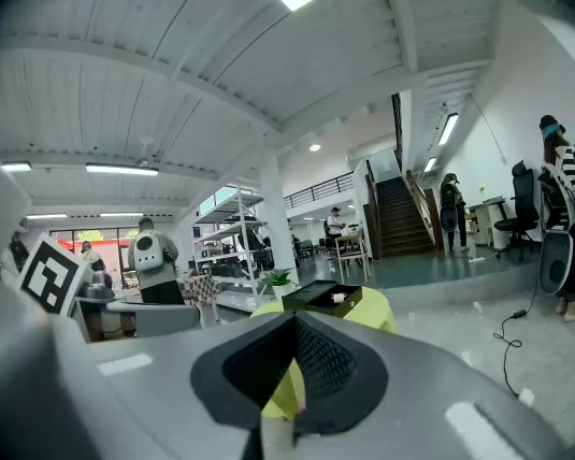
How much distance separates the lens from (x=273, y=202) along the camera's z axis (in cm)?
240.8

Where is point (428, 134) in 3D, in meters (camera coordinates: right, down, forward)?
(2.804, -1.942, 2.338)

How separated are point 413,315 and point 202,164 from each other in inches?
161.79

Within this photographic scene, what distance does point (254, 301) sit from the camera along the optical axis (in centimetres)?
232.6

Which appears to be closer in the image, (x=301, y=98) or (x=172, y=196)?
(x=301, y=98)

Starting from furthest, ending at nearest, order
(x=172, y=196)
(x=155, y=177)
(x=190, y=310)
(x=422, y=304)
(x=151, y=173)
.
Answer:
(x=172, y=196), (x=155, y=177), (x=151, y=173), (x=422, y=304), (x=190, y=310)

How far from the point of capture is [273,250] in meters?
2.384

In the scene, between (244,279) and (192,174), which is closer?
(244,279)

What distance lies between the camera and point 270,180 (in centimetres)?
244.1

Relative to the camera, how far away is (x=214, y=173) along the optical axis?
133.31 inches

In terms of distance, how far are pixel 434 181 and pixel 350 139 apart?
3.958 m

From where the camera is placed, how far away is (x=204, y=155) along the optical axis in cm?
270.1

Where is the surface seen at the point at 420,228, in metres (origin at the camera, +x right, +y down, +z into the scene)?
(3.069, -0.046, 3.090)

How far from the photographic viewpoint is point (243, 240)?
213.2 centimetres

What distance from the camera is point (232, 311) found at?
244.3cm

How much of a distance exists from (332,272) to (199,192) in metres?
3.871

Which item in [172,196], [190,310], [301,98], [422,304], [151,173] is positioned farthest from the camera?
[172,196]

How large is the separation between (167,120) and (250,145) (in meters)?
1.402

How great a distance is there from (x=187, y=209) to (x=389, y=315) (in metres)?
5.570

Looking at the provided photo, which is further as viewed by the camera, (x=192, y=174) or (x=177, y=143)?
(x=192, y=174)

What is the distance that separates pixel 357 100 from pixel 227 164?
103.84 inches

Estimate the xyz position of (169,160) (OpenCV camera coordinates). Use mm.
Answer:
(-2191, -1278, 2528)

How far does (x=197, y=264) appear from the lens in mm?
3283
